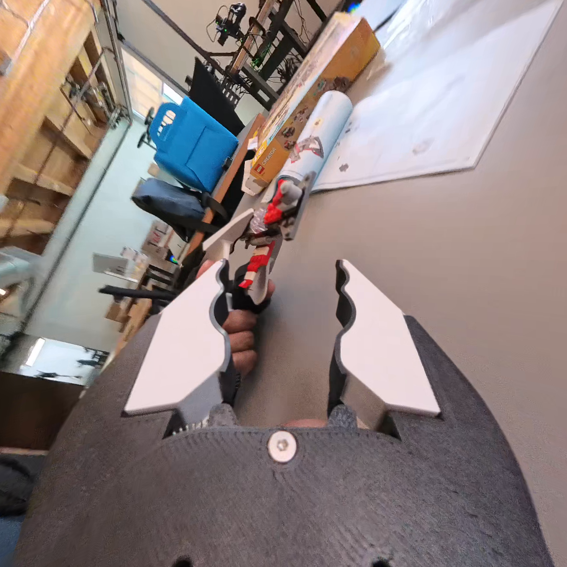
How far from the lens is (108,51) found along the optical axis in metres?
4.480

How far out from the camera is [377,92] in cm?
29.4

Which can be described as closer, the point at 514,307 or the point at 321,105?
the point at 514,307

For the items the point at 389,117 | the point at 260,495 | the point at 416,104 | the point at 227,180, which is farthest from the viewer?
the point at 227,180

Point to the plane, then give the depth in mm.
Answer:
[271, 214], 167 mm

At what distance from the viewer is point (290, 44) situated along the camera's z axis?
239.2cm

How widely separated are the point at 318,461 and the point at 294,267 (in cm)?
23.8

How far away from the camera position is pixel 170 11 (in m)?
3.065

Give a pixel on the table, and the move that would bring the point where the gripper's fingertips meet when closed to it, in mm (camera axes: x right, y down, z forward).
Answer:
(429, 276), offset (94, 10, -3)

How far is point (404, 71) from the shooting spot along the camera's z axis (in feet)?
0.875

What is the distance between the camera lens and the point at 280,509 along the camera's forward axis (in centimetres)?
4.2

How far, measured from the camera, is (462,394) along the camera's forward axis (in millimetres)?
66

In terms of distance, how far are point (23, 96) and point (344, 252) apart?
17.404 feet

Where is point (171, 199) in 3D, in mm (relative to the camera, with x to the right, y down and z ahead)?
(-454, -341, 966)

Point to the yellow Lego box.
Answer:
(309, 101)

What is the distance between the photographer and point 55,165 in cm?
497.7

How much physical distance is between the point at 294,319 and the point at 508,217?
0.172m

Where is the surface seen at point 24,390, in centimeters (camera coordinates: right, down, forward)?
(-181.3, 75.0, 166.2)

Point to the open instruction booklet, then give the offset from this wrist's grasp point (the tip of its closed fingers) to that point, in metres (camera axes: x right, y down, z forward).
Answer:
(398, 123), offset (0.116, -0.144, 0.083)

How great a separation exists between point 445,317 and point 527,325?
33 mm

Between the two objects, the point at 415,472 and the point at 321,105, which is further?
the point at 321,105
